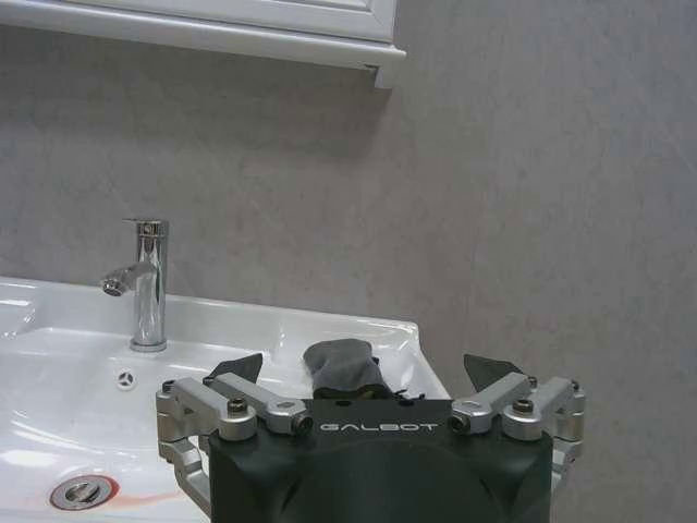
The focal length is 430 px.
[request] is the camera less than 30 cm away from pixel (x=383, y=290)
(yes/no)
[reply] no
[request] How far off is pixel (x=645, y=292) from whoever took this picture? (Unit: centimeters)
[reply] Pixel (x=645, y=292) sits about 68.1 cm away.
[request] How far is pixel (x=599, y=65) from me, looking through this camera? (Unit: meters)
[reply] Looks like 0.647 m.
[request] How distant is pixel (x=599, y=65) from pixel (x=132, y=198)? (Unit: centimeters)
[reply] Close to 75.3 cm.
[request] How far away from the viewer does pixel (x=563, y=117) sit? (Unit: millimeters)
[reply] Depth: 655 mm.
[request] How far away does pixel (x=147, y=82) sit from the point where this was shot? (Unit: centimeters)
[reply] Its depth is about 63.8 cm.
